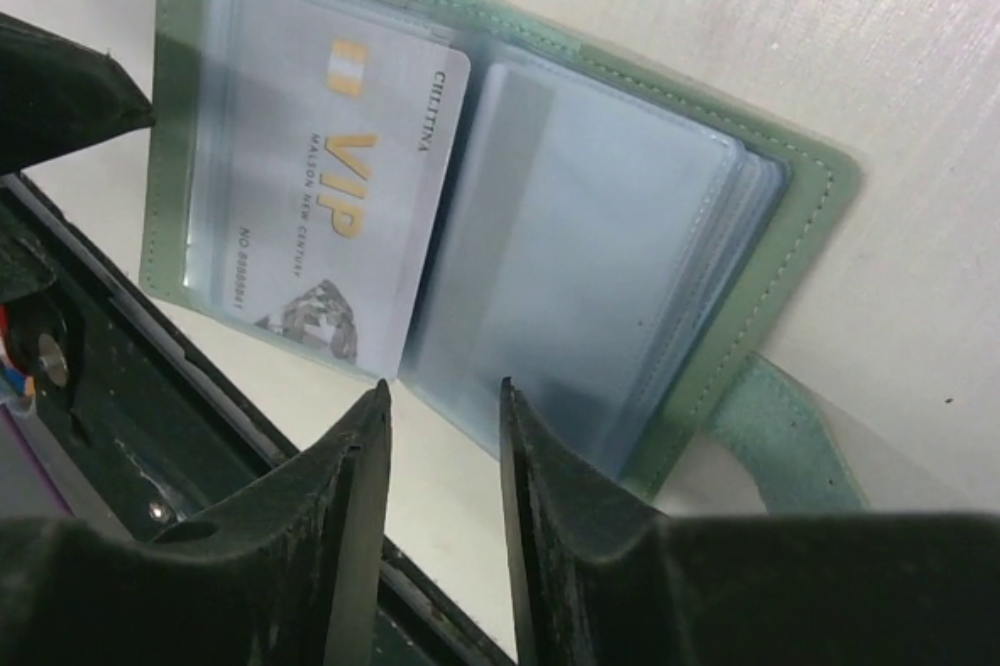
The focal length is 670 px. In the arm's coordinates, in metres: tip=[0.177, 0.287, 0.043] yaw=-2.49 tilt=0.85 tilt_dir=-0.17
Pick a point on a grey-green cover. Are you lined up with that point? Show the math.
Grey-green cover: pixel (811, 222)
Spot straight below the gripper: (494, 379)
Error right in the picture: about 0.065 m
Error up in the picture: about 0.044 m
Picture right, in the arm's axes = (cos(yaw), sin(yaw)) = (cos(-2.49), sin(-2.49)) = (-0.795, -0.606)
Picture up, in the arm's axes = (-sin(yaw), cos(yaw)) = (0.606, -0.795)
Move = error right * picture right + error up * picture up = 0.065 * (-0.795, -0.606) + 0.044 * (0.606, -0.795) = (-0.025, -0.074) m
Goal = tip + move = (0.177, 0.287) + (-0.025, -0.074) = (0.152, 0.213) m
Distance to move = sqrt((-0.025)^2 + (-0.074)^2) = 0.078 m
Lined up (within 0.02 m)? 0.078 >= 0.02, so no
